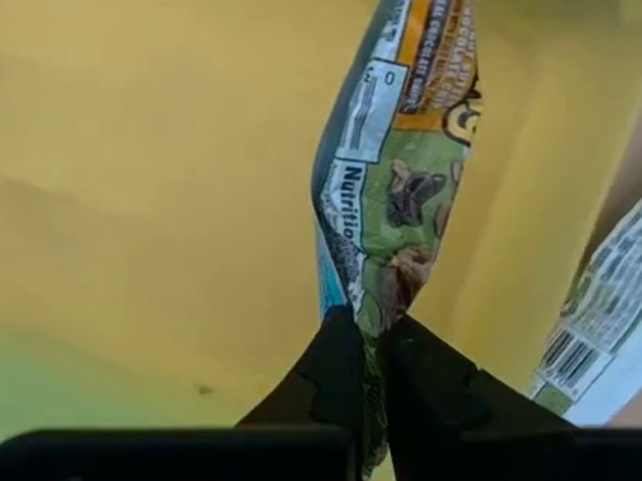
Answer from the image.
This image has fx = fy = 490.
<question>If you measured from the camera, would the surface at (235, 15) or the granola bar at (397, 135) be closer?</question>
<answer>granola bar at (397, 135)</answer>
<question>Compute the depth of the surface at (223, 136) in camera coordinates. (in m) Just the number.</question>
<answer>0.186</answer>
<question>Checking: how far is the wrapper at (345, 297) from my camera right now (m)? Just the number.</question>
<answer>0.097</answer>
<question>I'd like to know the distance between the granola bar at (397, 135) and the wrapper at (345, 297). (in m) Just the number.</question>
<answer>0.034</answer>
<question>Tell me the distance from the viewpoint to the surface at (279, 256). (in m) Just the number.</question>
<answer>0.187</answer>
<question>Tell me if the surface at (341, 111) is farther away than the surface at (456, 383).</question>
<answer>yes</answer>
